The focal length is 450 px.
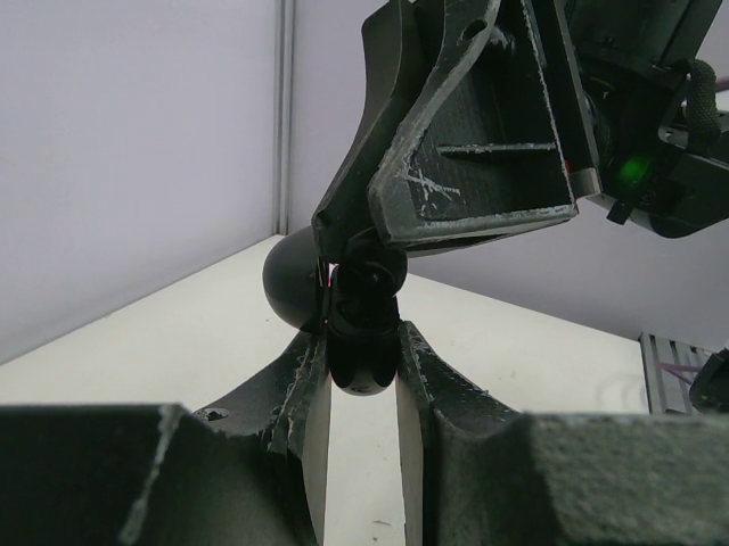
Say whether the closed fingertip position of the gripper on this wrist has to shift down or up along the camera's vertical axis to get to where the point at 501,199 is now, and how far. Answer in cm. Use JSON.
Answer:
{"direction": "up", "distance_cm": 4.2}

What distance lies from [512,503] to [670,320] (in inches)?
33.28

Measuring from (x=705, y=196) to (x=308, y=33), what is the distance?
30.00 inches

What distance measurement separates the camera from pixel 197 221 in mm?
768

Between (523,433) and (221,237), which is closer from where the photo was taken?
(523,433)

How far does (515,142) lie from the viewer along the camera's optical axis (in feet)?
0.49

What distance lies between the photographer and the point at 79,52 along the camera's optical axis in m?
0.52

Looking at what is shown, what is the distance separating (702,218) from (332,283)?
0.22 meters

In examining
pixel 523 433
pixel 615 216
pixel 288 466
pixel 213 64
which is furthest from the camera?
pixel 213 64

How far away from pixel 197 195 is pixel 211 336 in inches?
10.69

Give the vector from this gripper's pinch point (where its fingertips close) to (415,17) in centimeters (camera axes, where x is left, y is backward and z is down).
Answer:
(-1.9, -2.2, -11.9)

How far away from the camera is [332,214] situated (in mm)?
116

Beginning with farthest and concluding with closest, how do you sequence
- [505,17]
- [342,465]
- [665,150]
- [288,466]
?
[342,465] → [665,150] → [505,17] → [288,466]

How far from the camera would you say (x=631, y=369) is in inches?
25.16

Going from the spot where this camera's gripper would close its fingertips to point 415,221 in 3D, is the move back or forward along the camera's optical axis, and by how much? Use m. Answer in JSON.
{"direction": "back", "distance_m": 0.041}

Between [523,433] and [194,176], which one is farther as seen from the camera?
[194,176]

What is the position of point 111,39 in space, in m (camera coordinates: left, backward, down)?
(0.316, -0.549, -0.297)

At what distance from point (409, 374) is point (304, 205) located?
88.1cm

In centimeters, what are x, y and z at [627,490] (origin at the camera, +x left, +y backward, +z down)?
(-1.8, -3.0, 1.5)

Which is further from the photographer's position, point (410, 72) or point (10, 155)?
point (10, 155)

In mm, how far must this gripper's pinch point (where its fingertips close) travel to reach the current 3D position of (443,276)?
732

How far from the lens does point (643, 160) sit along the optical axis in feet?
0.77

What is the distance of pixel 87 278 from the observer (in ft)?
2.00

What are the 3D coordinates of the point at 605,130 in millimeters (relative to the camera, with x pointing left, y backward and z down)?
(-120, -220, -73)

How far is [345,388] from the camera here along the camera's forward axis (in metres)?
0.13

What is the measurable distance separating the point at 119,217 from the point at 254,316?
23.7 centimetres

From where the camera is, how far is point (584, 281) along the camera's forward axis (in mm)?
758
